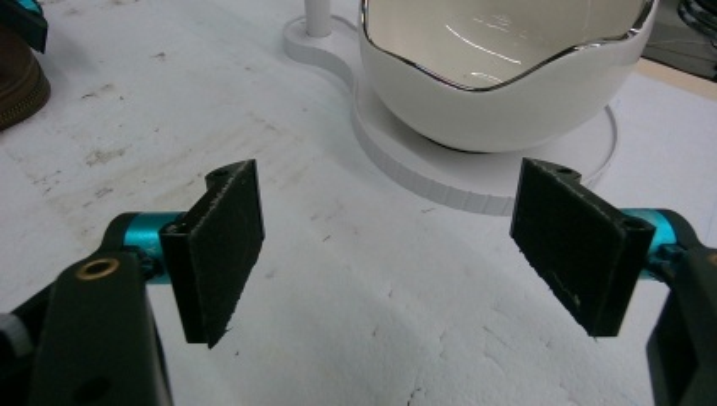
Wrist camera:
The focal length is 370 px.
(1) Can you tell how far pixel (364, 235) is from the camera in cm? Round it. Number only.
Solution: 19
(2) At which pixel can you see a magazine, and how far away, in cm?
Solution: Not found
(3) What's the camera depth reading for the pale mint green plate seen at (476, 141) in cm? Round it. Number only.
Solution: Not visible
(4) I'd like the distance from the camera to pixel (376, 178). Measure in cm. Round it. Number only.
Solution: 21
